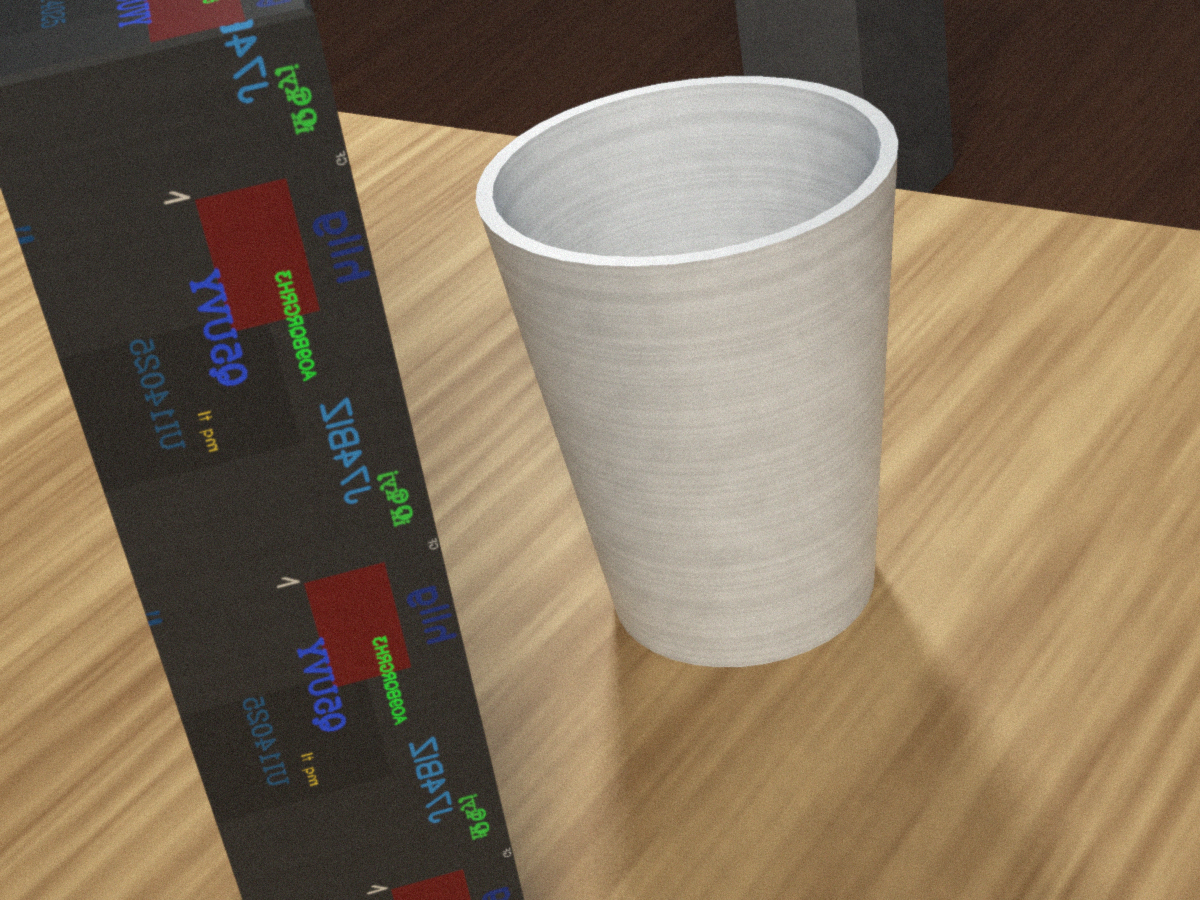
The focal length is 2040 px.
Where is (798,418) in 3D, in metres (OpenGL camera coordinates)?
(0.035, 0.006, -0.359)

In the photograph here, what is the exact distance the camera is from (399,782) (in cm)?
28.4

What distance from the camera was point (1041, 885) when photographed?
0.335 m

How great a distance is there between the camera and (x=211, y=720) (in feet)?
0.890

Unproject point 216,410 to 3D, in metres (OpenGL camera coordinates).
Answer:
(-0.047, 0.005, -0.249)

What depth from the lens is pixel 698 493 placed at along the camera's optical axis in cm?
36.6

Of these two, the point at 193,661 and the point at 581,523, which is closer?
the point at 193,661

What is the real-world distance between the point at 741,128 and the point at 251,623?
17.3cm

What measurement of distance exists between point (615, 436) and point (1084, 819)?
4.10 inches

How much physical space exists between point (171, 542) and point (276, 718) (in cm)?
3.2

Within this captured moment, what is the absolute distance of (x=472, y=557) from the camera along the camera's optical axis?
0.439 metres

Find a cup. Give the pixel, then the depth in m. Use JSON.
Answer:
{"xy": [712, 350], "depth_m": 0.346}

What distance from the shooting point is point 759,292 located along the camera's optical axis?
0.340 meters

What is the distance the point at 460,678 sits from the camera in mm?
277

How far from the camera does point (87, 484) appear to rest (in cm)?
48.8

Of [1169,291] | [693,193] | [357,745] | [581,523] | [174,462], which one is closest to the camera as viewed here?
[174,462]

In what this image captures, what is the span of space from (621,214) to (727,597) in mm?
79
